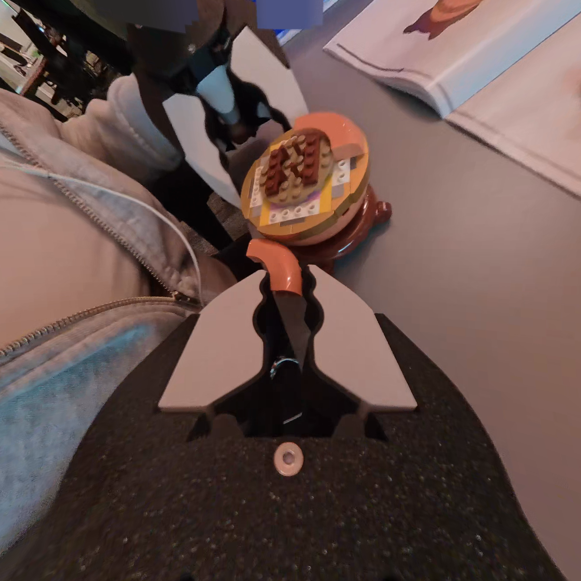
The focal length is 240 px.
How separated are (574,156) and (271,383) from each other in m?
0.285

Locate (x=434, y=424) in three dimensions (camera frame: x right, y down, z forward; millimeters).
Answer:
(35, 32, 59)

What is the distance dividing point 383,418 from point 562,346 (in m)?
0.122

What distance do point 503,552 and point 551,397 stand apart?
0.116m

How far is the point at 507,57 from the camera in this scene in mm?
171

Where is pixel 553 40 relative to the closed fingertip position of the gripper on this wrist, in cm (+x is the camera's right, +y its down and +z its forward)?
(17.8, -15.7, 2.0)

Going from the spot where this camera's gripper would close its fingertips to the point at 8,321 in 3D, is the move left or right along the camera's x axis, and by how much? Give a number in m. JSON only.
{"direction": "left", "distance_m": 0.149}

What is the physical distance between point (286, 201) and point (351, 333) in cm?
8.7

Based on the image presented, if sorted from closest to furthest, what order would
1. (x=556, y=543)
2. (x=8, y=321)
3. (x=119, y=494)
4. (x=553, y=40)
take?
(x=119, y=494), (x=556, y=543), (x=8, y=321), (x=553, y=40)

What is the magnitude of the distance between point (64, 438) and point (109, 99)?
1.040ft

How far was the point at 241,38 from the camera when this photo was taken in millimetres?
166

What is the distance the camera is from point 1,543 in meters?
0.112

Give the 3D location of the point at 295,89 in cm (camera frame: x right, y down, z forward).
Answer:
(0.3, -13.7, 16.6)

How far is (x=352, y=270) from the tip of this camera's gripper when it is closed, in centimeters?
6.0

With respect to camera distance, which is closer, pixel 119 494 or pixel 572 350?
pixel 119 494

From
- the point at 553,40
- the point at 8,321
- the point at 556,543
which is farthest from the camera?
the point at 553,40

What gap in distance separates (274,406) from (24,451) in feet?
0.604

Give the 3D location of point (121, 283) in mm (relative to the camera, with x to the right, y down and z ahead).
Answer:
(-129, -5, 186)

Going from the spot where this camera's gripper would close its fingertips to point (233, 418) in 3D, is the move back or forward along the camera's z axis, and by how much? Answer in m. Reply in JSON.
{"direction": "back", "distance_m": 0.084}

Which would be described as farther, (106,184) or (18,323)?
(106,184)

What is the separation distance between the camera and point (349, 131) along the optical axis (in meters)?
0.130

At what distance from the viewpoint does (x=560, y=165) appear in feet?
0.459

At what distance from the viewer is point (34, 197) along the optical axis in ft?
0.574

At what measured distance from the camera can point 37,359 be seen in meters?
0.121

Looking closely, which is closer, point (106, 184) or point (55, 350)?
point (55, 350)

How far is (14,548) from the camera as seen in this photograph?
118 millimetres

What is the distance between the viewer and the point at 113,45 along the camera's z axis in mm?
635
